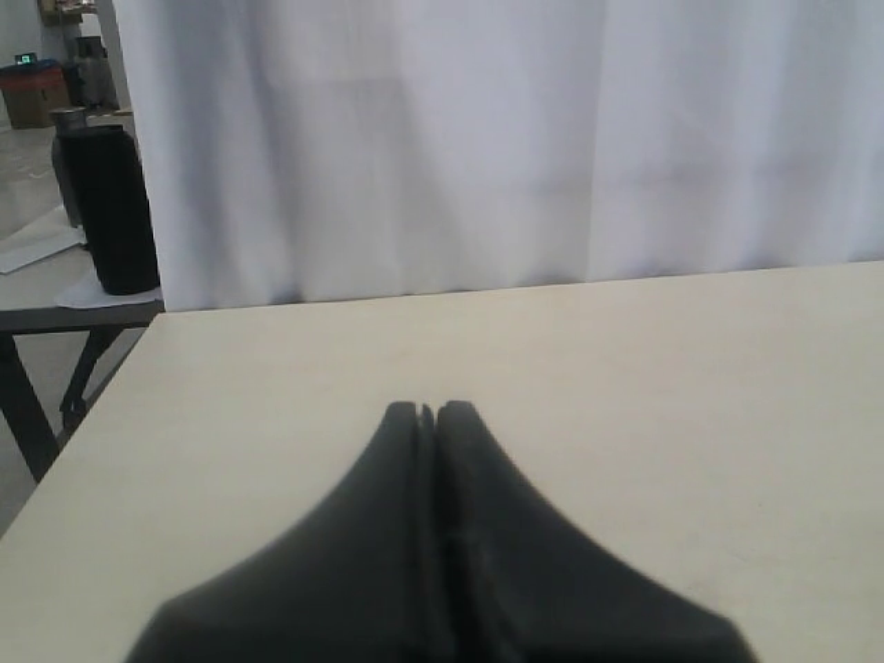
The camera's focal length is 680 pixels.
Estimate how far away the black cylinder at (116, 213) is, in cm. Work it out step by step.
Physical span ~ 18.3 cm
Endpoints: (92, 128), (138, 291)
Apparent span = sqrt((138 - 92)**2 + (291 - 128)**2) = 169 px
Distance from the camera = focal length * physical span / apparent span = 680 * 18.3 / 169 = 73.6 cm
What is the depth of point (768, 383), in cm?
52.3
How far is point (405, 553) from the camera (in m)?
0.069
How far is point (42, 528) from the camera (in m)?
0.421
